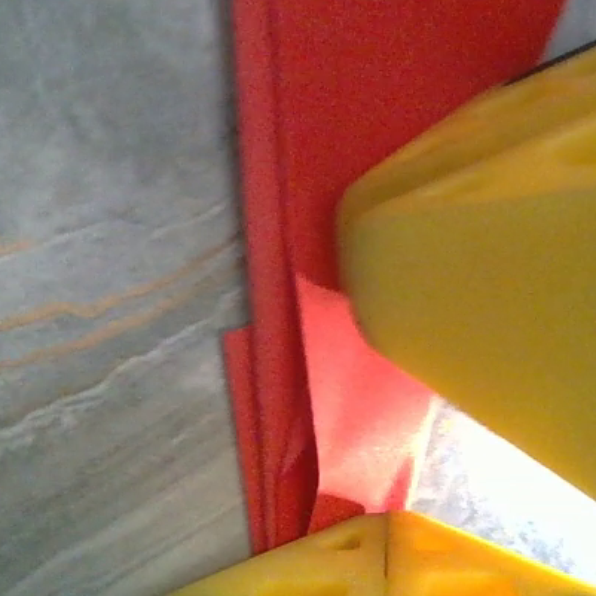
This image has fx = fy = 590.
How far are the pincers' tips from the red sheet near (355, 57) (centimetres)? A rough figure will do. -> 7 centimetres
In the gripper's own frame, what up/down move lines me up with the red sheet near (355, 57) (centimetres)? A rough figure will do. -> 7 centimetres up
